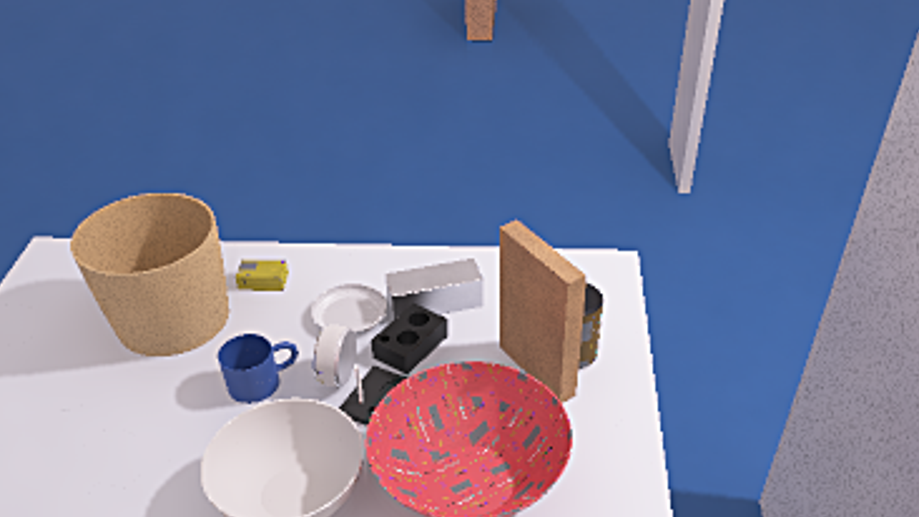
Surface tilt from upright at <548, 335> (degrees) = 0
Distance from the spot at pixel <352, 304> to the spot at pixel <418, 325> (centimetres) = 11.9
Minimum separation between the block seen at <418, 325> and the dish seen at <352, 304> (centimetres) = 3.1
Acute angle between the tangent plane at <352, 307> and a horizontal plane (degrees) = 2
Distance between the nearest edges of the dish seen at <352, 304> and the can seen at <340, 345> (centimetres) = 3.4
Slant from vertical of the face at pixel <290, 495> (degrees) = 90
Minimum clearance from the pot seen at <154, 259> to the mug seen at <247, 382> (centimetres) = 7.8
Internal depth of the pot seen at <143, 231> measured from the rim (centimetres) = 16.1
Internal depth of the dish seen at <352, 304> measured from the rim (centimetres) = 1.5
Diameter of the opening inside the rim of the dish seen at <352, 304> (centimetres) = 10.9
